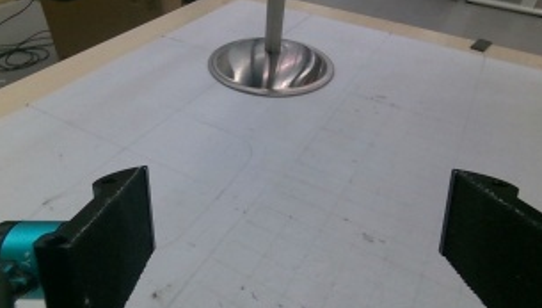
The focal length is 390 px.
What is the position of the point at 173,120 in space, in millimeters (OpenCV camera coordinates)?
(-94, -32, 368)

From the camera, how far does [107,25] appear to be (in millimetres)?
1562

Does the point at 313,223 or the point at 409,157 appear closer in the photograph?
the point at 313,223

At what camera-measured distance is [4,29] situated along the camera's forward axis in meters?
2.01

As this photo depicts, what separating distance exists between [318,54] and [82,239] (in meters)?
0.45

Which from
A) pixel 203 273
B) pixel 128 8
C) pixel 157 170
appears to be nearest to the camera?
pixel 203 273

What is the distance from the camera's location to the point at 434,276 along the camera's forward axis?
0.819 feet

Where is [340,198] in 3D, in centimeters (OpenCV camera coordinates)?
(5.3, 3.5, 30.0)

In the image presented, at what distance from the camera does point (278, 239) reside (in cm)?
26.5

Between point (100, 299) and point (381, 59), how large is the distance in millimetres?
486

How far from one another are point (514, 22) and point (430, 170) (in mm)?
2767

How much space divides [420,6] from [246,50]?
8.522 ft

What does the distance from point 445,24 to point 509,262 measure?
271.3 cm

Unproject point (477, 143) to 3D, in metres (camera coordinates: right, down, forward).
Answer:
(0.195, -0.010, 0.371)

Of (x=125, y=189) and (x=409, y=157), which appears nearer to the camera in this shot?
(x=125, y=189)

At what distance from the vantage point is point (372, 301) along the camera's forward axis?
0.764ft

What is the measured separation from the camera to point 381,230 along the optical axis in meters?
0.28

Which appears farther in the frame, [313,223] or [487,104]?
[487,104]

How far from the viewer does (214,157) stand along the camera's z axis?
33.0cm

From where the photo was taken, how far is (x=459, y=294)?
0.790 ft

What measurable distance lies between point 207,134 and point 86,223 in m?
0.29

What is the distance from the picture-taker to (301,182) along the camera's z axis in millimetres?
312

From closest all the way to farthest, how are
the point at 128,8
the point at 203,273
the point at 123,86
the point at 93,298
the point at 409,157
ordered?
the point at 93,298
the point at 203,273
the point at 409,157
the point at 123,86
the point at 128,8
